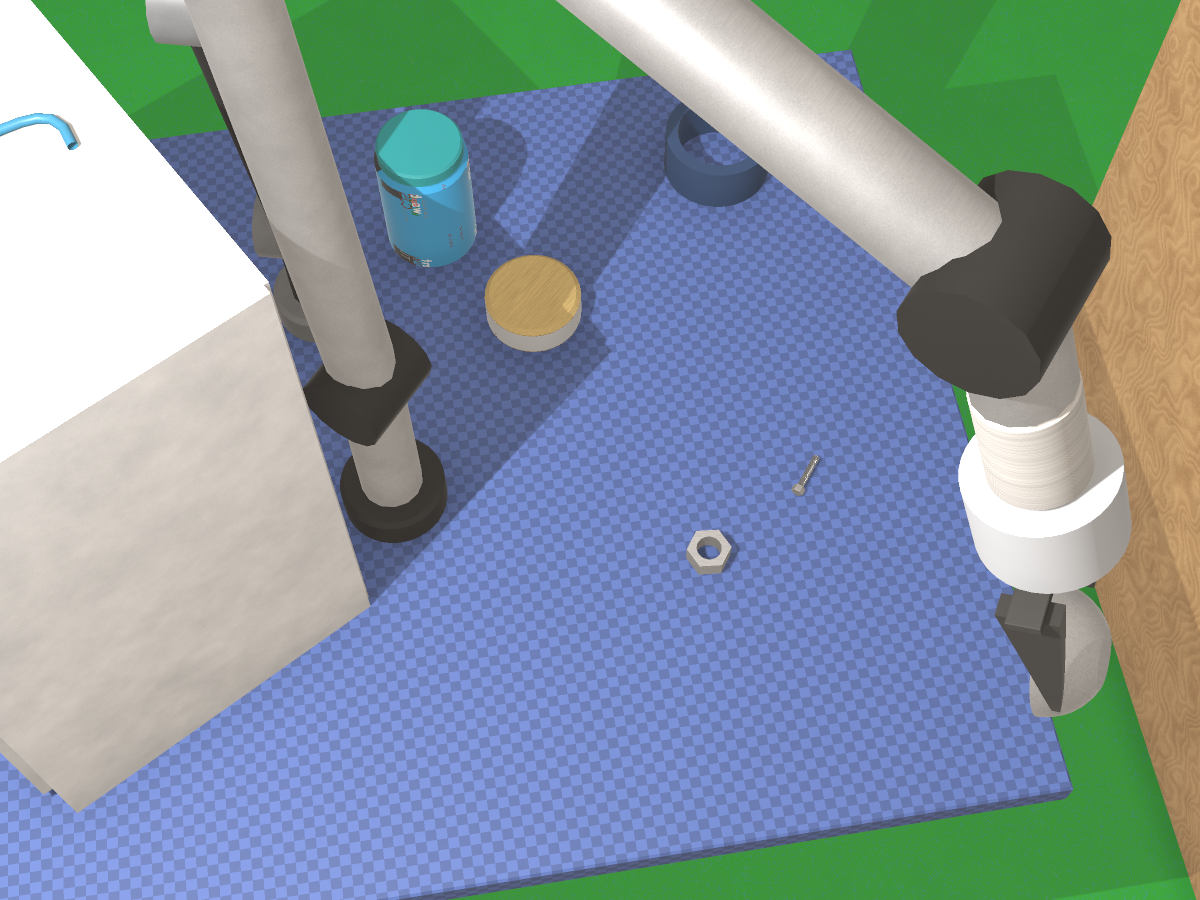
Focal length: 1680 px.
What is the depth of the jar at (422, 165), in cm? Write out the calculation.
True size ~ 14.5 cm
Opposite edges: (413, 110), (439, 265)
Size in pixels = sqrt((439 - 413)**2 + (265 - 110)**2) = 157 px
Depth = focal length * true size / size in pixels = 1680 * 14.5 / 157 = 155.2 cm
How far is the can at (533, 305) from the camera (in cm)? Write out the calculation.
True size ~ 8.8 cm
Opposite edges: (533, 255), (533, 351)
Size in pixels = 351 - 255 = 96 px
Depth = focal length * true size / size in pixels = 1680 * 8.8 / 96 = 154.0 cm
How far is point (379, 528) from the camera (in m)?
1.374
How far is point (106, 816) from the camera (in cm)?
129.4
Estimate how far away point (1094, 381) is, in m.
2.063
